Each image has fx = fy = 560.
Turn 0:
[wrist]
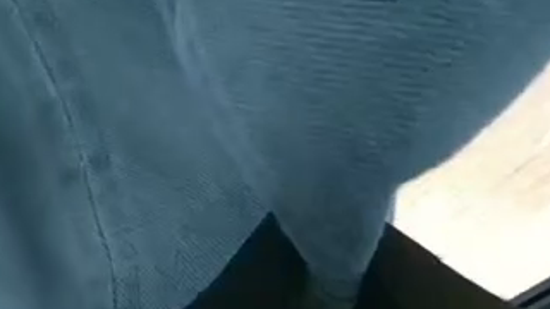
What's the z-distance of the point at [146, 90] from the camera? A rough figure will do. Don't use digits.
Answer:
Twelve centimetres.
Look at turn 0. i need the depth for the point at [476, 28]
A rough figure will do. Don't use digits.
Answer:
Eight centimetres.
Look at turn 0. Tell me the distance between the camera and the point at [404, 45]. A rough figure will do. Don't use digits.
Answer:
Eight centimetres.
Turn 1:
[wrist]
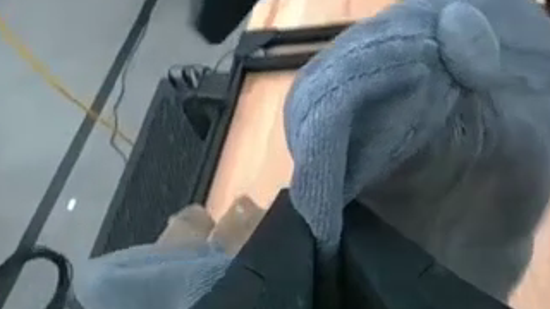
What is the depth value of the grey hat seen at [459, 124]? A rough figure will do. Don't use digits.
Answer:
Eleven centimetres.
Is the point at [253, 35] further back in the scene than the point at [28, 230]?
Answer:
No.
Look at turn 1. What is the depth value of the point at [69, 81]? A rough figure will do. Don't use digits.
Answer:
Two hundred forty-nine centimetres.
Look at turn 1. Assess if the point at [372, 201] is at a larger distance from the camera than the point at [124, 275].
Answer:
No.
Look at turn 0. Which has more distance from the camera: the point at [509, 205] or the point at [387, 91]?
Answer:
The point at [509, 205].
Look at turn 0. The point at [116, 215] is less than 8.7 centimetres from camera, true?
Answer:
No.
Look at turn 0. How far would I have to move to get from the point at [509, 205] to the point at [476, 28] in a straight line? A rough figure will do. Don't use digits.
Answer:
Twelve centimetres.
